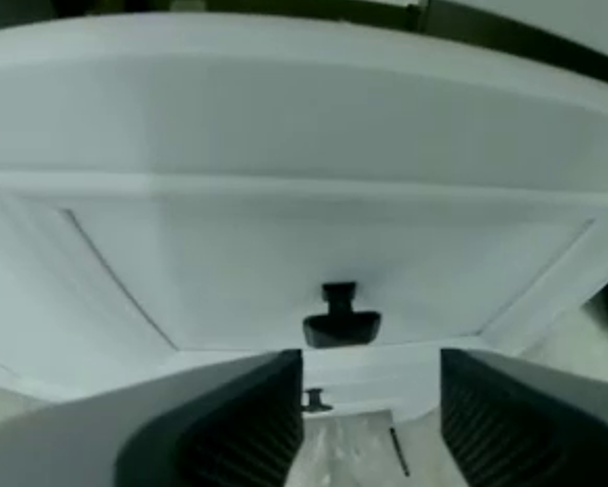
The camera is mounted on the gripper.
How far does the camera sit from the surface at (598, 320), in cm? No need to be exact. 63 cm
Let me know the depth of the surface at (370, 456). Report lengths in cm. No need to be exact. 53 cm
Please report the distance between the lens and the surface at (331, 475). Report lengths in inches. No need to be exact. 20 in
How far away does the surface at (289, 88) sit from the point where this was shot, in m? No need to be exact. 0.07 m
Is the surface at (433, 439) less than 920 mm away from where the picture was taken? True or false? True
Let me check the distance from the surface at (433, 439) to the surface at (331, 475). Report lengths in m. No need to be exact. 0.20 m
